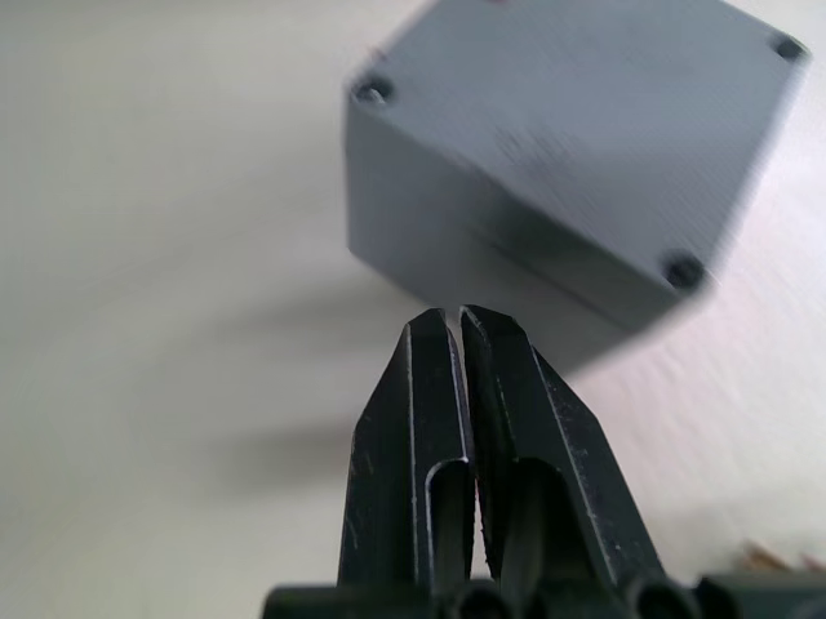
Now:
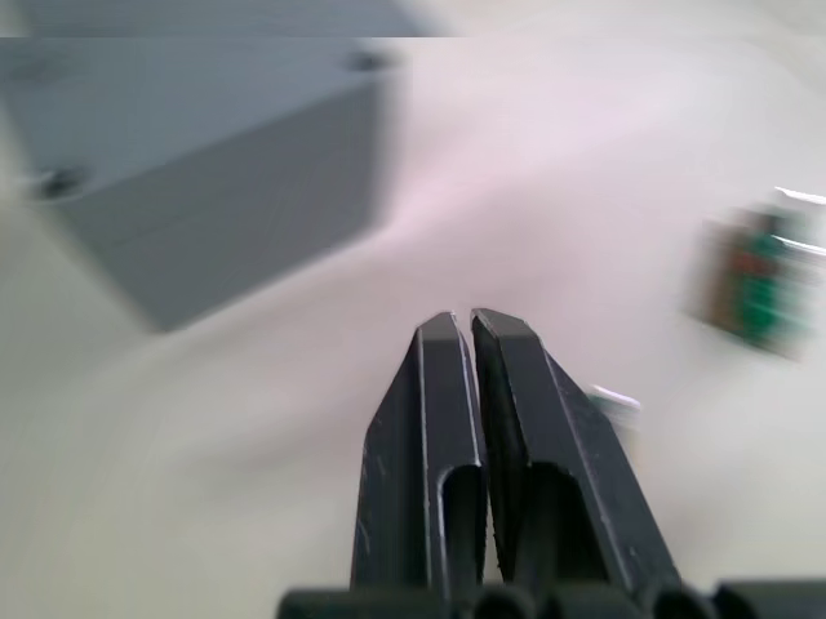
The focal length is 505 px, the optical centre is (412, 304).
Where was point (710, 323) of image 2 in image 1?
out of view
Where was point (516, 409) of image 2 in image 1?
on the gripper
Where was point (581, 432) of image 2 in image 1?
on the gripper
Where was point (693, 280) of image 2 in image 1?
out of view
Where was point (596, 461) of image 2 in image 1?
on the gripper
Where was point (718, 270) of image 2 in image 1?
out of view
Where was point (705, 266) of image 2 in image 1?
out of view
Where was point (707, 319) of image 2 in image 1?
out of view
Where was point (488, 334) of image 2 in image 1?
on the gripper
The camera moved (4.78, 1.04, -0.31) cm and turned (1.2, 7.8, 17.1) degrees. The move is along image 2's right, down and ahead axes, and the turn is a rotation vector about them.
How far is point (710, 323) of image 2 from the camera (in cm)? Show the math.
In image 1: out of view, so can't triangulate
Estimated depth: about 14.0 cm
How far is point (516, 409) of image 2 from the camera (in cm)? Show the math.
In image 1: it moves with the camera, so can't triangulate
Estimated depth: about 6.7 cm
